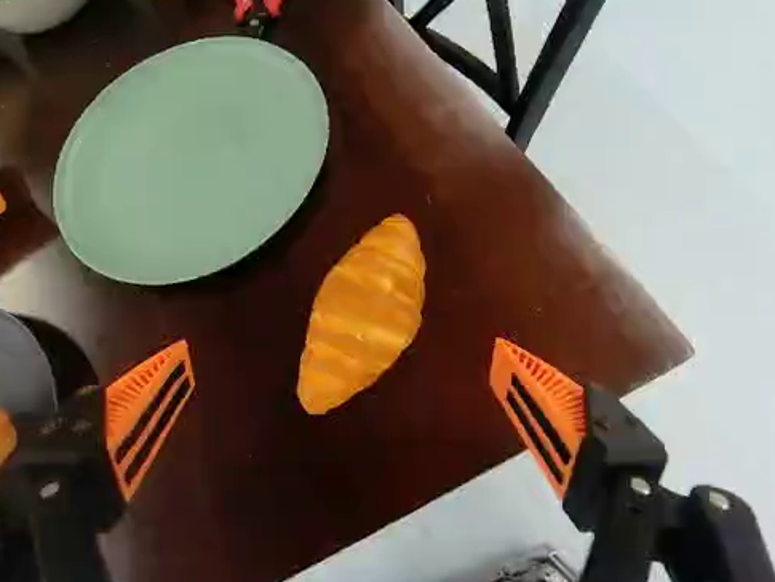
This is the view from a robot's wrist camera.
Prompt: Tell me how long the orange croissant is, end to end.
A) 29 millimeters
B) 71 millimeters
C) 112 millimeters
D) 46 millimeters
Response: C) 112 millimeters

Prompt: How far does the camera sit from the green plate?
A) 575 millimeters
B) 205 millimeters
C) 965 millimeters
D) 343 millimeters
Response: D) 343 millimeters

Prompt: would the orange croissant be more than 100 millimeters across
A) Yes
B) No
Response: B) No

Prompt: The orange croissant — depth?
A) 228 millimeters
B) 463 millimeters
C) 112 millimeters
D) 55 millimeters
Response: A) 228 millimeters

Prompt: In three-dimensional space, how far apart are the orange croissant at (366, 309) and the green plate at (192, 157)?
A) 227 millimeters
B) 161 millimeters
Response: A) 227 millimeters

